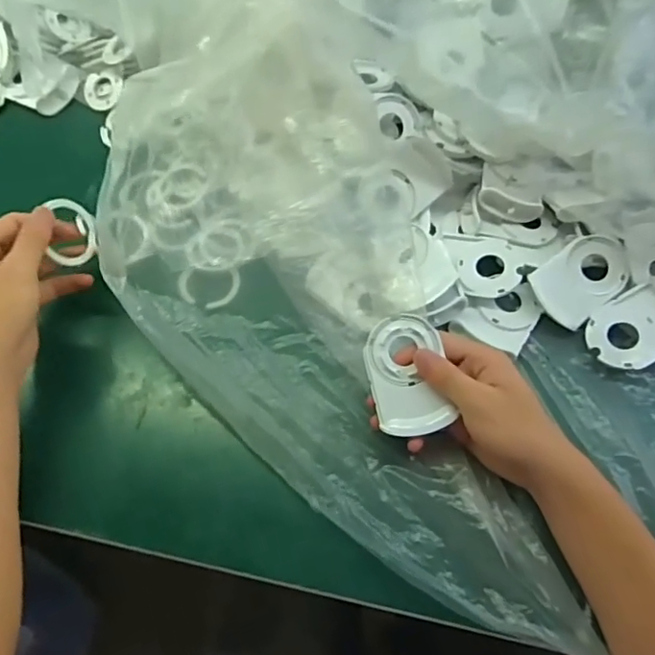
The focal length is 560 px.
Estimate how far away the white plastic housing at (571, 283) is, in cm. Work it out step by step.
Edge pixels: (544, 310), (623, 247)
Real size: about 8.4 cm
Size in pixels = sqrt((623 - 544)^2 + (310 - 247)^2) = 101 px
Depth = focal length * real size / size in pixels = 560 * 8.4 / 101 = 46.6 cm
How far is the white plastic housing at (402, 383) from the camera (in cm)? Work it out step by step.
Edge pixels: (395, 315), (423, 436)
Real size: about 8.8 cm
Size in pixels = sqrt((423 - 395)^2 + (436 - 315)^2) = 124 px
Depth = focal length * real size / size in pixels = 560 * 8.8 / 124 = 39.7 cm
